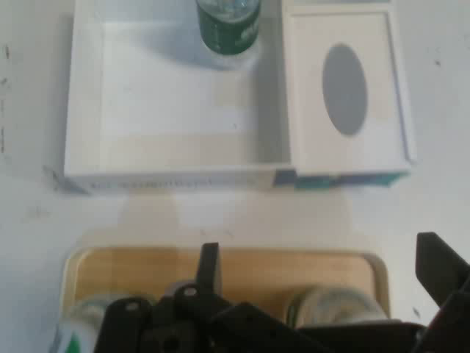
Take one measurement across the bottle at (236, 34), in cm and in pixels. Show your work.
Physical size ≈ 5.2 cm
Edge pixels: (201, 34), (257, 34)
Apparent size = 257 - 201 = 56 px
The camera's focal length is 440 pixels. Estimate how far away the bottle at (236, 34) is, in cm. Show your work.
Depth = focal length * physical size / apparent size = 440 * 5.2 / 56 = 40.9 cm
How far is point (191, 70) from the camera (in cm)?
48.3
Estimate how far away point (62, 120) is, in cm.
47.1
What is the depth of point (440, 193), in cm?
45.6
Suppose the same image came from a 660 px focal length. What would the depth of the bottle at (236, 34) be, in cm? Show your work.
Depth = focal length * physical size / apparent size = 660 * 5.2 / 56 = 61.3 cm
